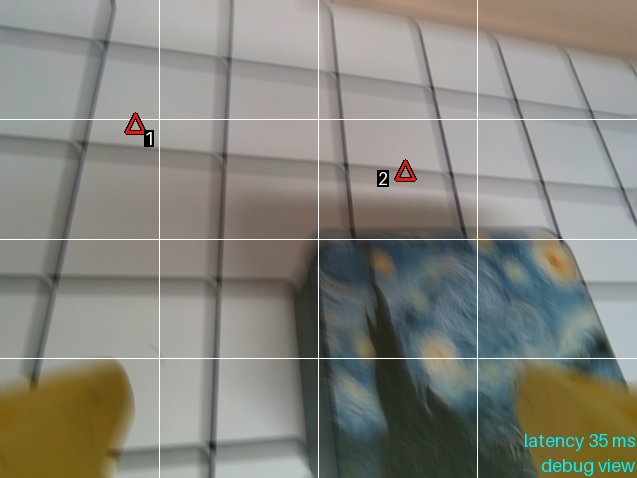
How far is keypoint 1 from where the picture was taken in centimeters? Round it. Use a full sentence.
The camera sees keypoint 1 at a depth of 30 cm.
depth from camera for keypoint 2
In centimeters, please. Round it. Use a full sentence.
Relative to the camera, keypoint 2 sits at a depth of 34 cm.
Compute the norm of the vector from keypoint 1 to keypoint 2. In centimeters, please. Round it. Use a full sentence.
The direct distance between keypoint 1 and keypoint 2 works out to 22 cm.
